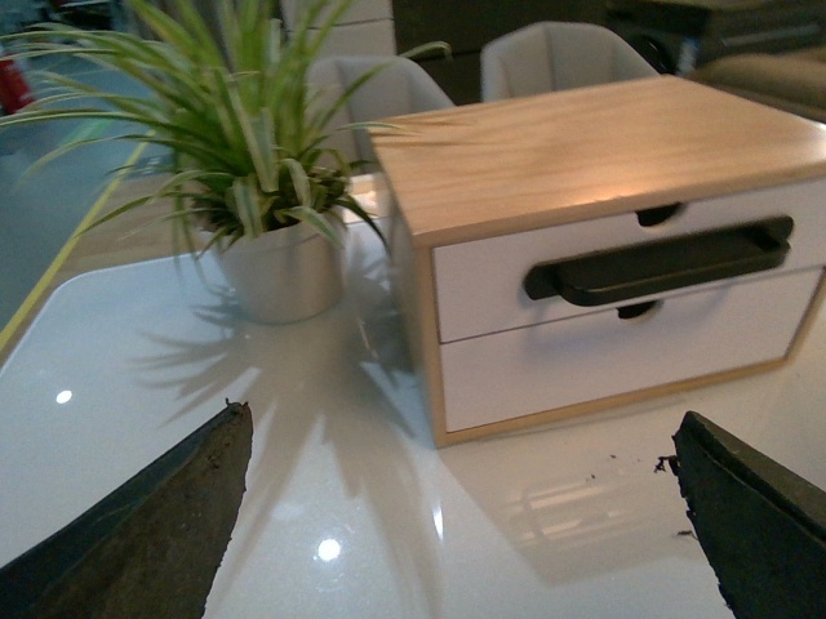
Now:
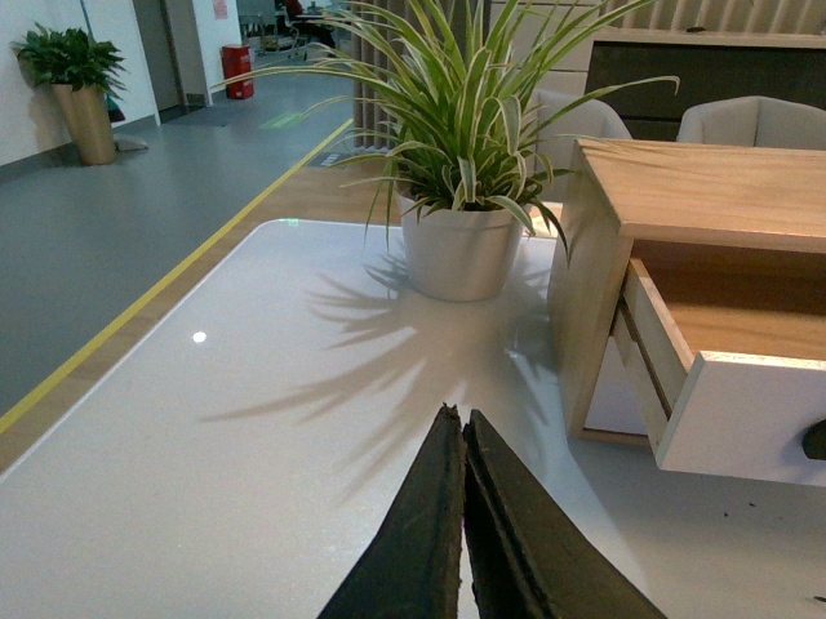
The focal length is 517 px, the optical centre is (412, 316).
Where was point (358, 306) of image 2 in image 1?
[191, 359]
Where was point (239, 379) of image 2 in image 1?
[63, 499]
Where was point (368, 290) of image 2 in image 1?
[199, 336]
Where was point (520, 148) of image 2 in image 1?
[312, 147]
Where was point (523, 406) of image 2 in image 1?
[386, 423]
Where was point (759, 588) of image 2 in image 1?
[635, 543]
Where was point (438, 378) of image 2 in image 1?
[293, 419]
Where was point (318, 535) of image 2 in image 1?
out of view
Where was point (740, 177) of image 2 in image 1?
[527, 138]
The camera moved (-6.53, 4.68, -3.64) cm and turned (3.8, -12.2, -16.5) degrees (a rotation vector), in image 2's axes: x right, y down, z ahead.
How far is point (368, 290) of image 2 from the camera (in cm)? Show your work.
Same point in image 1: (199, 336)
Lens distortion: small
Without the rotation = (199, 336) rotated by (-3.8, 12.2, 16.5) degrees = (316, 325)
Disparity in x = 316 - 368 = -52 px
Pixels from centre = 316 - 412 = -96 px
Depth = (focal length * move right - pixels from centre * move ahead) / disparity = (517 * (-6.53) - (-96) * (-3.64)) / (-52) = (-3376.01 - 349.44) / (-52) = -3725.45 / (-52) = 71.6 cm
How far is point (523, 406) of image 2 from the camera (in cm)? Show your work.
Same point in image 1: (386, 423)
Lens distortion: small
Without the rotation = (386, 423) rotated by (-3.8, 12.2, 16.5) degrees = (461, 464)
Disparity in x = 461 - 523 = -62 px
Pixels from centre = 461 - 412 = 49 px
Depth = (focal length * move right - pixels from centre * move ahead) / disparity = (517 * (-6.53) - 49 * (-3.64)) / (-62) = (-3376.01 - (-178.36)) / (-62) = -3197.65 / (-62) = 51.6 cm
